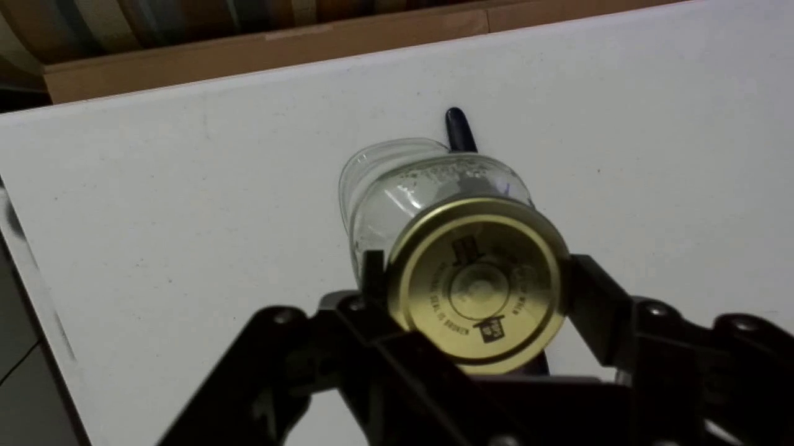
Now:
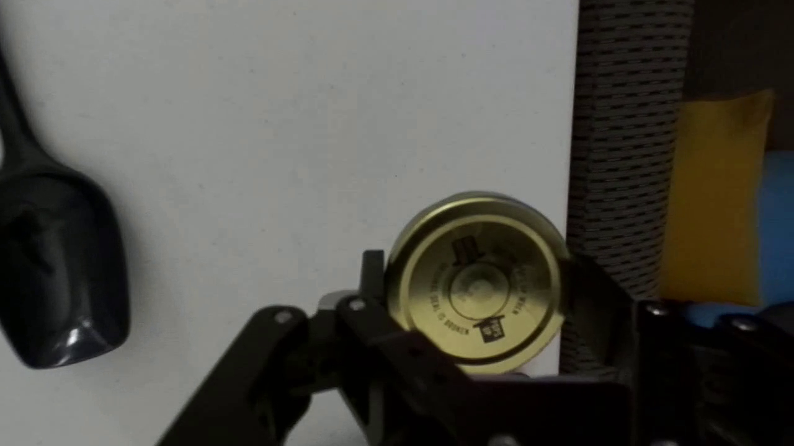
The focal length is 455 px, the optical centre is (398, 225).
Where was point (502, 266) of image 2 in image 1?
moved
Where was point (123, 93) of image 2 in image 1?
hidden
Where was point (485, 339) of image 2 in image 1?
moved
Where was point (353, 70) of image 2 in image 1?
[668, 245]
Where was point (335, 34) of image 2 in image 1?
[659, 226]
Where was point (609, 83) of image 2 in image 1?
out of view
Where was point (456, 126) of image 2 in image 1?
[735, 268]
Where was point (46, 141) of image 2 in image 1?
hidden
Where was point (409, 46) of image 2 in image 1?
[706, 224]
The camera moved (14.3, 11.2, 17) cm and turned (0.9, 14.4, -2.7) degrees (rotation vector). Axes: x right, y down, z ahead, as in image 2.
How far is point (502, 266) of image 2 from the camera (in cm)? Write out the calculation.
Match in image 1: it moved, so can't triangulate
Depth ≈ 15.1 cm
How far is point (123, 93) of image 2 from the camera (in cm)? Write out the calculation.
Match in image 1: hidden, so can't triangulate
Depth ≈ 20.5 cm
